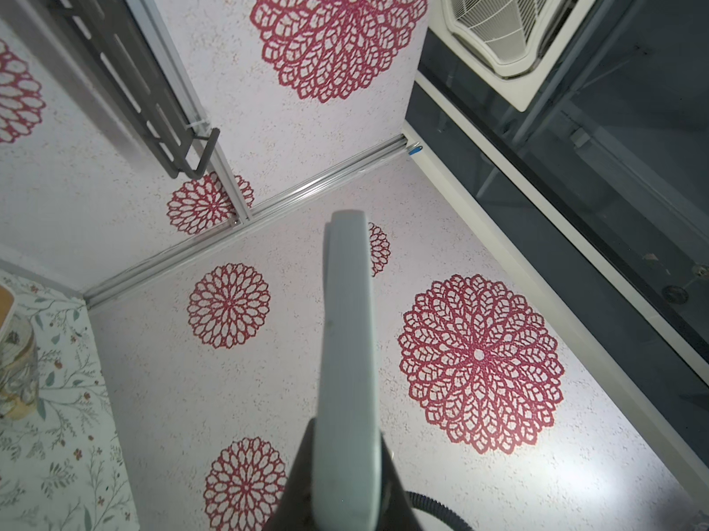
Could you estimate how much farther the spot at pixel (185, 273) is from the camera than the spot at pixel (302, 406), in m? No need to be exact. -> 0.10
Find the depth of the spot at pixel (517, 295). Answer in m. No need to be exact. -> 0.78
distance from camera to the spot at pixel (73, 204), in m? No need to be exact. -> 0.53
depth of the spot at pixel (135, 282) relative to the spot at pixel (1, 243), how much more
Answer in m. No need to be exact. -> 0.23
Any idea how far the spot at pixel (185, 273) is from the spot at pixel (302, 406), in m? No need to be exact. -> 0.44
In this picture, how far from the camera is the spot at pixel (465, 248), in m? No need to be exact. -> 0.83
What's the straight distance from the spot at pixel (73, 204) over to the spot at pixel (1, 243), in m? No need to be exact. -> 0.14
